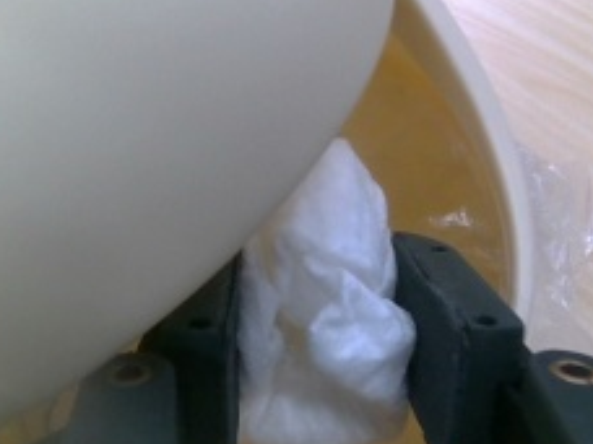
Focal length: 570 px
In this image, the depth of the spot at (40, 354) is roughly 3 inches.
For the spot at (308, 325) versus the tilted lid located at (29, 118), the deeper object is the spot at (308, 325).
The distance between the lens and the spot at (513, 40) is 13 inches.
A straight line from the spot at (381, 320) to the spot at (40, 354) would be 2 inches long.
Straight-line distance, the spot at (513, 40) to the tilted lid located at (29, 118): 13 inches.
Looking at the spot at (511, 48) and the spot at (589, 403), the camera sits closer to the spot at (589, 403).
